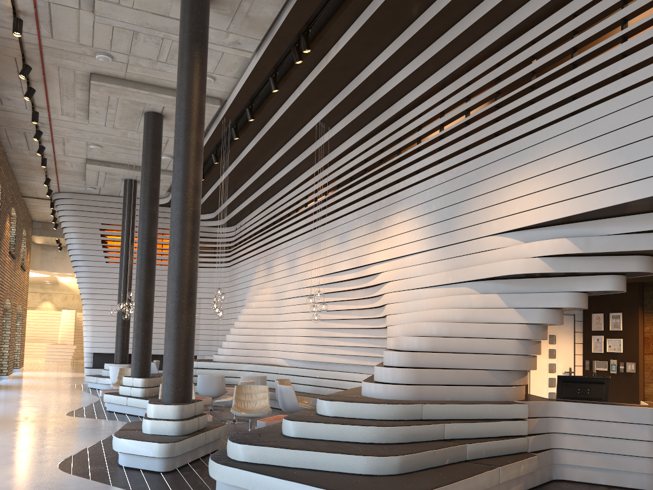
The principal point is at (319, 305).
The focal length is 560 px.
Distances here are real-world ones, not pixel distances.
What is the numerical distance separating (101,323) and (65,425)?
10257 millimetres

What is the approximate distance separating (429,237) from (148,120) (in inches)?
256

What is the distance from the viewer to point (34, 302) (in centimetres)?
3656

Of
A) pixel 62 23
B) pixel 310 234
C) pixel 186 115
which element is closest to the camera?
pixel 186 115

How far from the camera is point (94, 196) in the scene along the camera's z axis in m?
18.6

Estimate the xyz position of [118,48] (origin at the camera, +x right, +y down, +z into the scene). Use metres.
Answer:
(-3.26, -4.16, 9.10)

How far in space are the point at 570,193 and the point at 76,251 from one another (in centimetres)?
1677

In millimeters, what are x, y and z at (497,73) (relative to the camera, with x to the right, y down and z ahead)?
(2201, -2874, 6963)

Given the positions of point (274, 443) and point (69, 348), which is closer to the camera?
point (274, 443)

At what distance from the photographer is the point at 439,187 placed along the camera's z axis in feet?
25.9

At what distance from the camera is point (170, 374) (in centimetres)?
691

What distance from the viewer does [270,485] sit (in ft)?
15.7

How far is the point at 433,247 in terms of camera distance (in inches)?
314

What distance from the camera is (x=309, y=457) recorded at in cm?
502

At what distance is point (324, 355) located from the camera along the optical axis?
12.0 meters

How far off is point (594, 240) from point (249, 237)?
12.9m

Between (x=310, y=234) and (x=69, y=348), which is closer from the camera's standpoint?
(x=310, y=234)

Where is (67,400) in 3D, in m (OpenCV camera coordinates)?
(-5.75, 2.15, 12.80)

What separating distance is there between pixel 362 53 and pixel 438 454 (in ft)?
19.5

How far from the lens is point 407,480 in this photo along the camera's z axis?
4.74 m

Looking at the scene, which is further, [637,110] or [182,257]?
[182,257]

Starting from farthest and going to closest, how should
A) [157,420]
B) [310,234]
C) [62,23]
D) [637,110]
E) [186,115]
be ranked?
[310,234] → [62,23] → [186,115] → [157,420] → [637,110]

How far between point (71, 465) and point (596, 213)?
637cm
